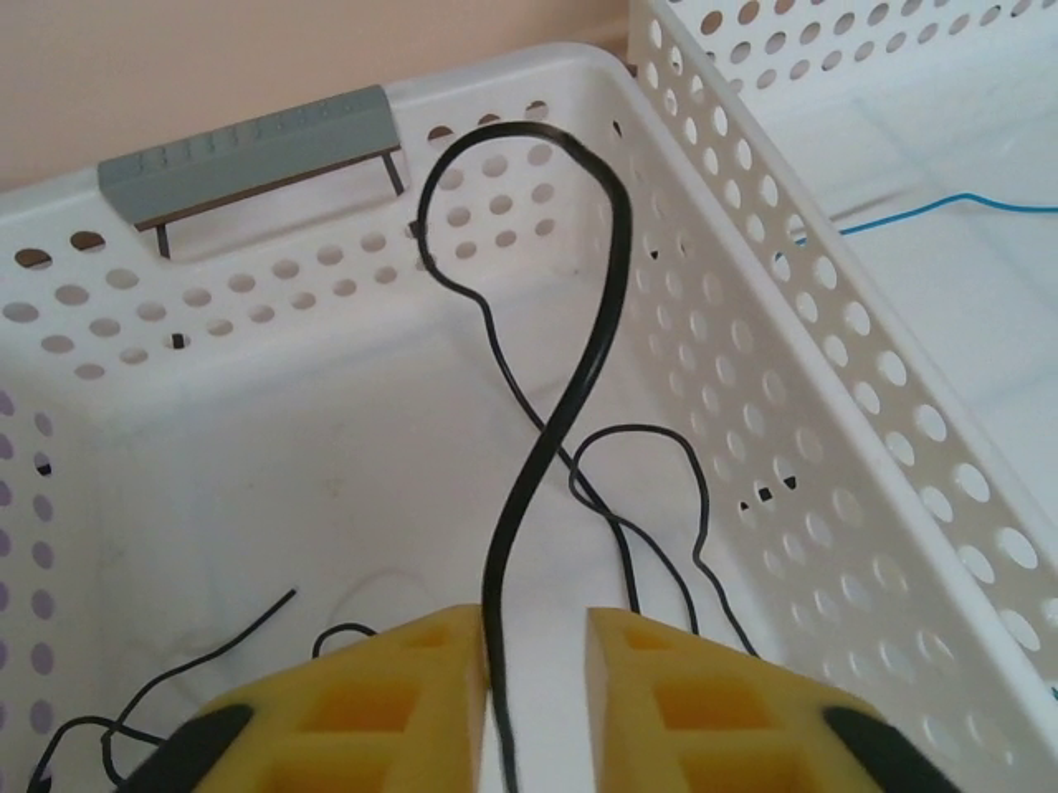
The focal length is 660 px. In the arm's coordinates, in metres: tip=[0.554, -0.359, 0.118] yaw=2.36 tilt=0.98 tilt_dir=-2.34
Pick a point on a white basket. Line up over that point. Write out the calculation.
White basket: pixel (333, 441)
Where the gripper would land: (542, 700)
Offset right in the image ~ -0.068 m
Offset up in the image ~ 0.079 m
Image right, in the arm's axes = (cos(yaw), sin(yaw)) = (cos(2.36), sin(2.36)) = (-0.710, 0.704)
Image up, in the arm's axes = (-sin(yaw), cos(yaw)) = (-0.704, -0.710)
Move = offset right * image right + offset up * image up = -0.068 * (-0.710, 0.704) + 0.079 * (-0.704, -0.710) = (-0.007, -0.104) m
Goal = tip + move = (0.554, -0.359) + (-0.007, -0.104) = (0.547, -0.463) m
Length of the move = sqrt((-0.007)**2 + (-0.104)**2) = 0.104 m
Lined up before moving (within 0.02 m)? 0.104 >= 0.02, so no
